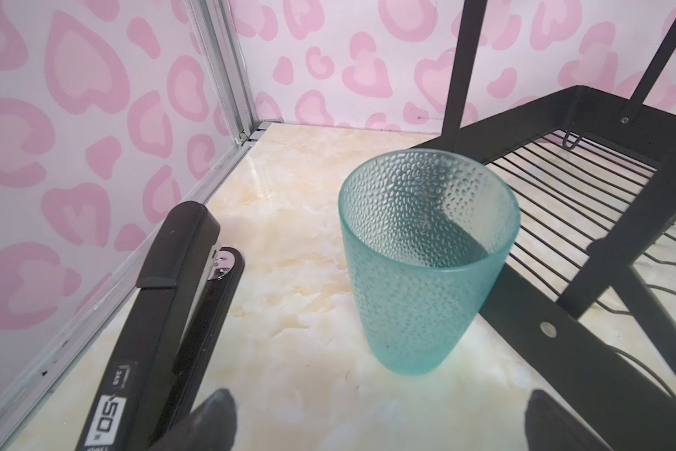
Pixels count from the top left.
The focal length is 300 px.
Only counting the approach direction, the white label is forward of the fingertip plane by 3.6 cm.
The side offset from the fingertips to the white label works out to 12.9 cm left.
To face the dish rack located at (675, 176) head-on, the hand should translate 9.5 cm right and 6.0 cm up.
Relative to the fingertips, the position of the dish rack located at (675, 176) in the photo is higher.
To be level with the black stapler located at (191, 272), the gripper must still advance 10.3 cm.
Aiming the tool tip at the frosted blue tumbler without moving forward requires 1.3 cm right and 2.5 cm up.
